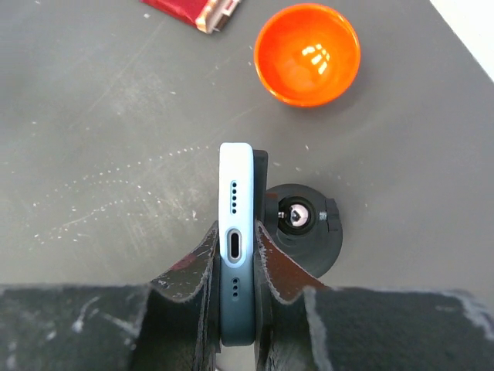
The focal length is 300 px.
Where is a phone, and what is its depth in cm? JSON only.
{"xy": [235, 200], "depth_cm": 10.1}
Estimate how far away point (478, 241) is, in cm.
35.2
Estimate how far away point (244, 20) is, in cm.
38.9
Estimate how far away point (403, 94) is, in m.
0.367
